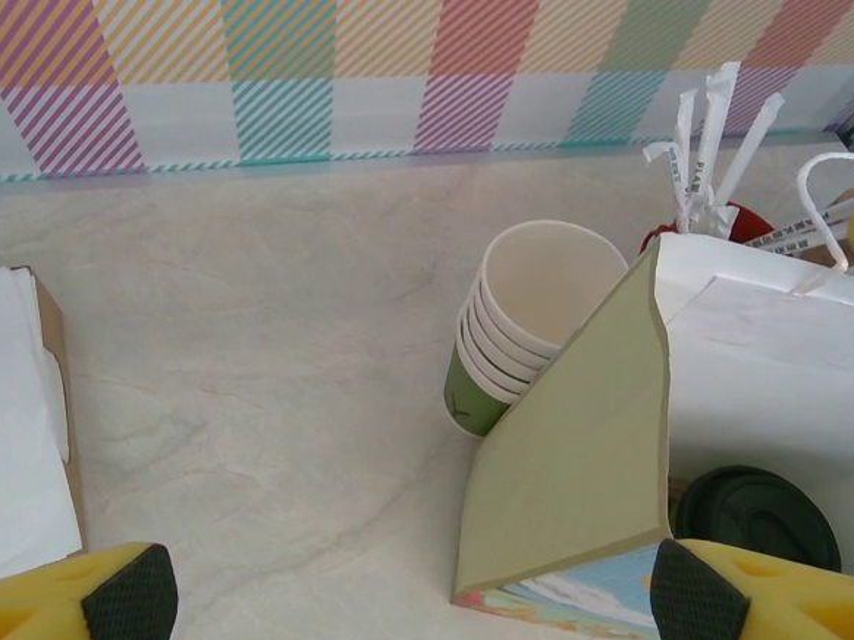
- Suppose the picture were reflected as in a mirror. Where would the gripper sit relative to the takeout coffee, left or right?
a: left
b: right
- b: right
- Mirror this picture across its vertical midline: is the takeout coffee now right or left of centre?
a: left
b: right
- a: left
